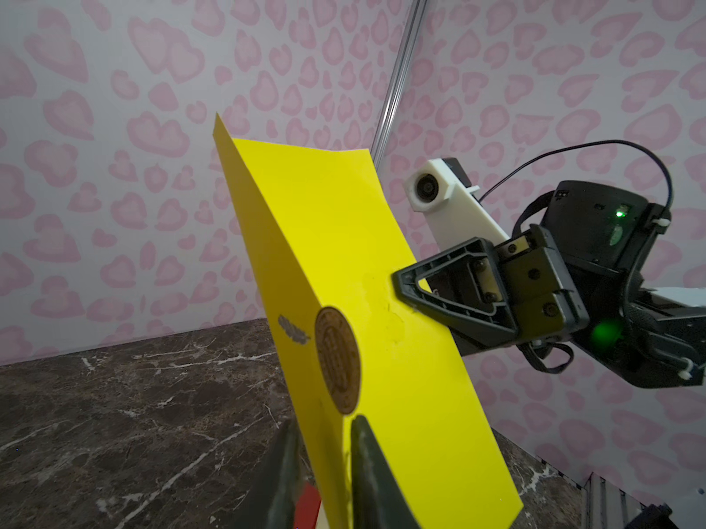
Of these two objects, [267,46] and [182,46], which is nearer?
[182,46]

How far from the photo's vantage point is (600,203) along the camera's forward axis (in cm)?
23.3

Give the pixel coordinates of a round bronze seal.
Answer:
(336, 366)

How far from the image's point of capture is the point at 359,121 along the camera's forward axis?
837 millimetres

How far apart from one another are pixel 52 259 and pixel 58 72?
0.256 meters

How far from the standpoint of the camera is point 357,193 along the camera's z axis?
0.172 metres

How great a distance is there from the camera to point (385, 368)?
13.5 cm

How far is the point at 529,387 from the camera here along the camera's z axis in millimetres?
722

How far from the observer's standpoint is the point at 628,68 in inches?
24.36

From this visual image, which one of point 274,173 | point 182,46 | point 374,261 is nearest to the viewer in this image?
point 274,173

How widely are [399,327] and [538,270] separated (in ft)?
0.326

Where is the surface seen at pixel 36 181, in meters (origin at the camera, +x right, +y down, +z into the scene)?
(-0.455, -0.112, 0.382)

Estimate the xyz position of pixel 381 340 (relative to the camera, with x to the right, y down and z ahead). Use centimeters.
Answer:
(1.3, 3.4, 14.1)

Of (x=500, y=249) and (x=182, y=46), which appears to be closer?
(x=500, y=249)

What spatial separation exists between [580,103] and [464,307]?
0.712 metres

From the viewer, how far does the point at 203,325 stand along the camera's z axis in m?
0.681

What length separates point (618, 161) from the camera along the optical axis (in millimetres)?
629

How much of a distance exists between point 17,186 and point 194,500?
0.462 m
